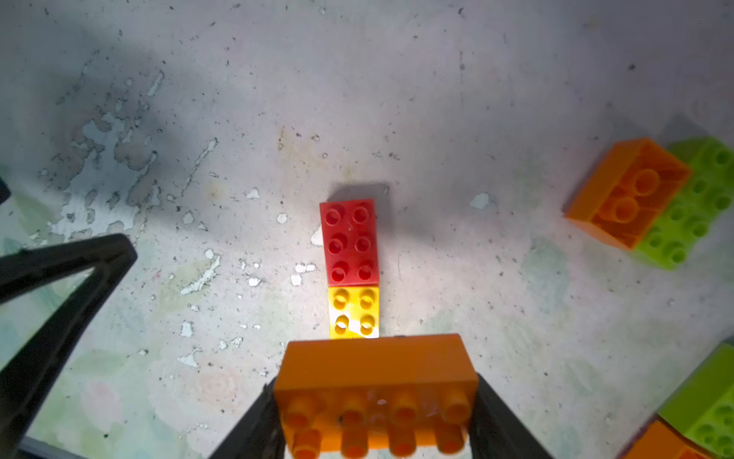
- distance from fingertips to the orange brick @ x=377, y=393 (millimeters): 17
